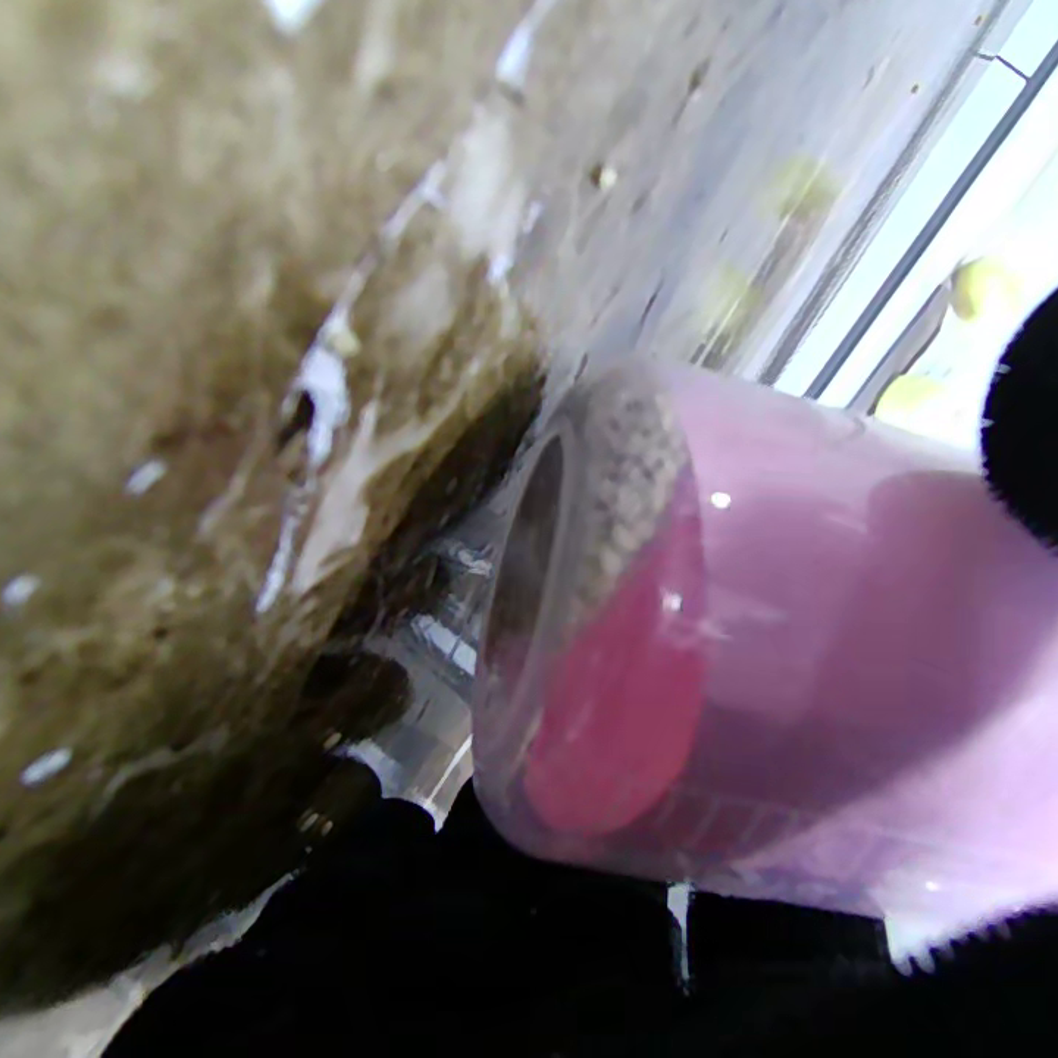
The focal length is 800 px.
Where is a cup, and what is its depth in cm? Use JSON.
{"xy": [772, 647], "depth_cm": 8.0}
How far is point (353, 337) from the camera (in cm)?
6.0
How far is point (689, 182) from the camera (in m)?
0.107
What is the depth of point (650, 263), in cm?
11.3
